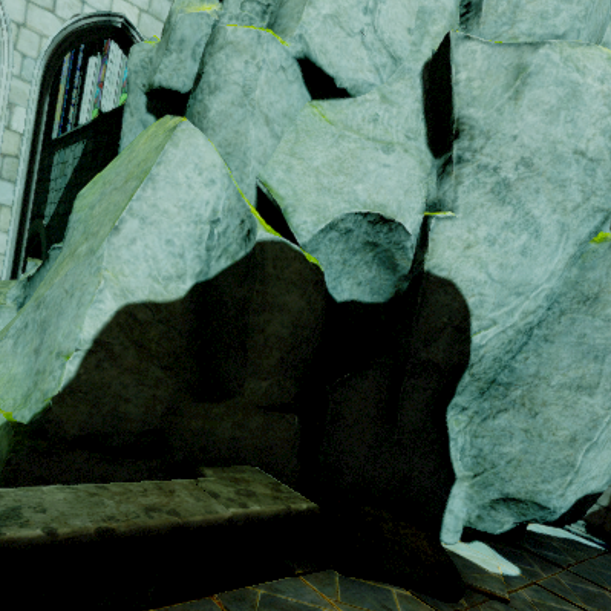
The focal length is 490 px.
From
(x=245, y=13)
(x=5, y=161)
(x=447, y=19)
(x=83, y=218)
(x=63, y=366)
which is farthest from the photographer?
(x=5, y=161)

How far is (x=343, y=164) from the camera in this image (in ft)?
18.4

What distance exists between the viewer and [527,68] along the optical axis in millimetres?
5461

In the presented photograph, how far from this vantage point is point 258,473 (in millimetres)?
4578

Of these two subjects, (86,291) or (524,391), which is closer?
(86,291)

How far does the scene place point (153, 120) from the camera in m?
5.96

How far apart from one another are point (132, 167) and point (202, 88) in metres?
1.09

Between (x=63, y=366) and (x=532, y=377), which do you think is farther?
(x=532, y=377)

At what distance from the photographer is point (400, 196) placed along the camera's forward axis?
219 inches

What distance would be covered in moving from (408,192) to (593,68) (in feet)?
6.81

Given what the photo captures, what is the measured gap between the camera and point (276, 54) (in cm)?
531

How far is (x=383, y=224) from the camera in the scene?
5.57 m

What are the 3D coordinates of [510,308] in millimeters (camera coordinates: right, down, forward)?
(2190, 83, 5598)

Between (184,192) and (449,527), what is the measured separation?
4.87 meters

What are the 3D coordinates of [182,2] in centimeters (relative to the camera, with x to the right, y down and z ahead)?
(-138, -325, 576)

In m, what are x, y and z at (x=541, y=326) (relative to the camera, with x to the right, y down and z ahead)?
(2.62, 0.29, 5.81)

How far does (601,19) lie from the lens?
6575 mm

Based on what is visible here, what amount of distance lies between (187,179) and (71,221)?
167 cm

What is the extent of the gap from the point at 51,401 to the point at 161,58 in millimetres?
4016

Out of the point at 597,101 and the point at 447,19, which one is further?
the point at 447,19

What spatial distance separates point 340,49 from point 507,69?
170cm

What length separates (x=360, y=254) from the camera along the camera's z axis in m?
5.73

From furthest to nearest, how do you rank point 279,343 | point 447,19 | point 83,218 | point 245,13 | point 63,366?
point 447,19 > point 245,13 > point 83,218 > point 279,343 > point 63,366
